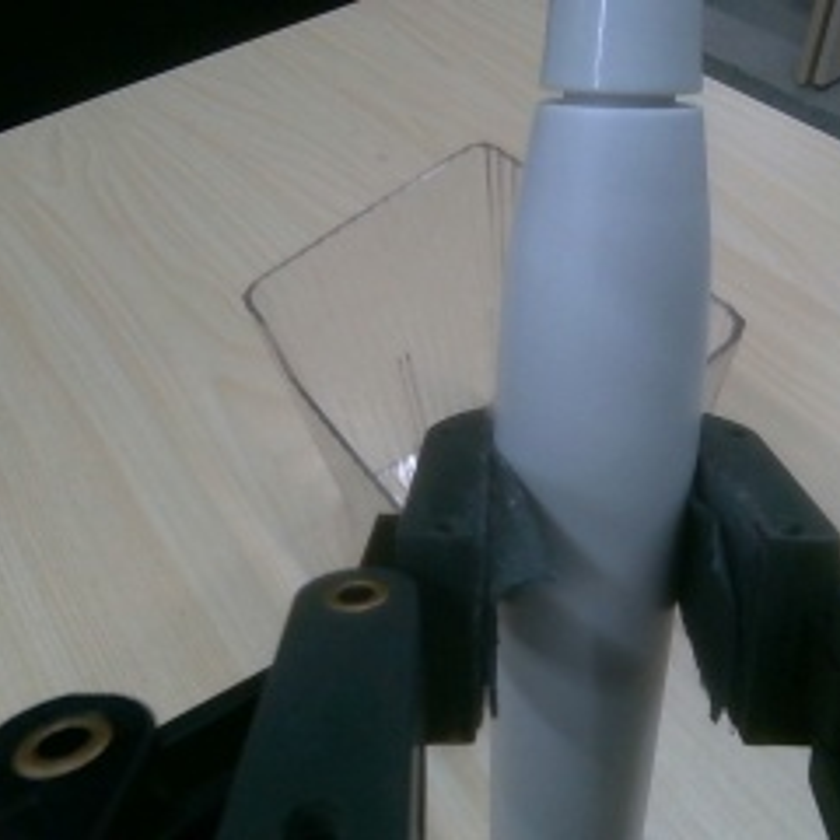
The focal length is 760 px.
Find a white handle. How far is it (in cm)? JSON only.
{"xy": [596, 404], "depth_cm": 8.3}
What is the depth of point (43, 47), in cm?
51.3
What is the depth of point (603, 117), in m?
0.076
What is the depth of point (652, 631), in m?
0.094
